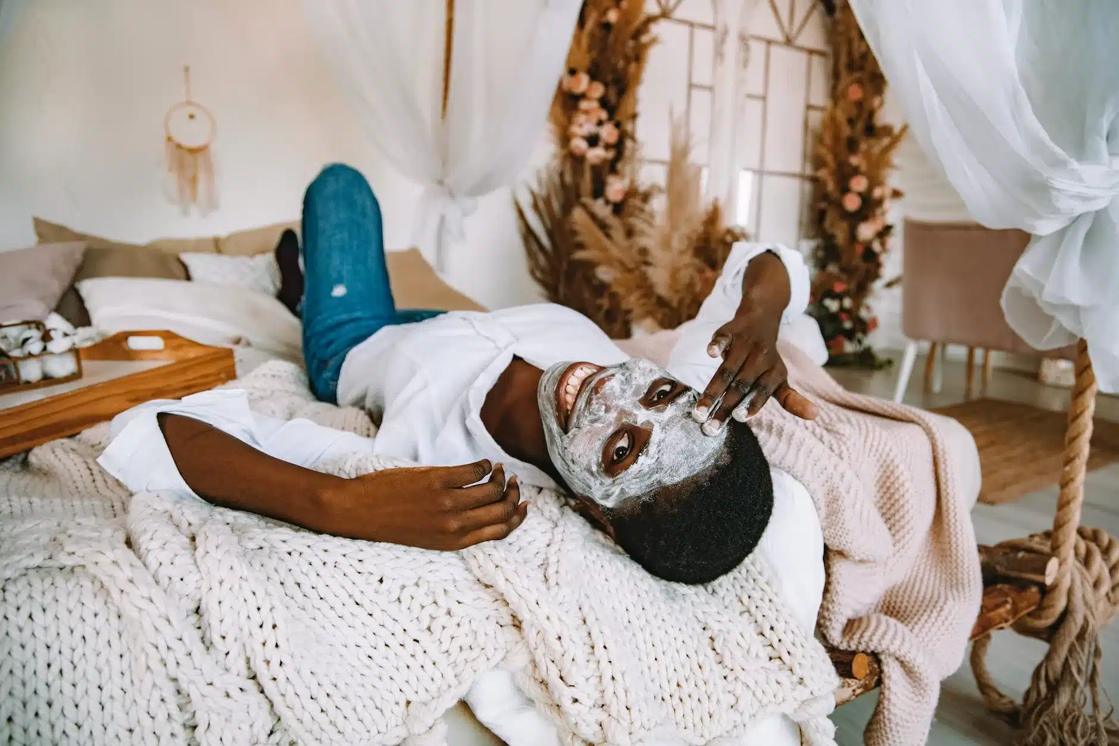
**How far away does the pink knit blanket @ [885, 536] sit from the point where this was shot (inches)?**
42.1 in

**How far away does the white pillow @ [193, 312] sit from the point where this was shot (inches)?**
75.1 in

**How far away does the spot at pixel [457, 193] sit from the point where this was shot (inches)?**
90.6 in

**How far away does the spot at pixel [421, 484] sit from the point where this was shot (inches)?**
33.6 in

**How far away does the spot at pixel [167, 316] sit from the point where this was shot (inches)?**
74.0 in

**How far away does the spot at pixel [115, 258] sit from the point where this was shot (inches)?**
82.9 in

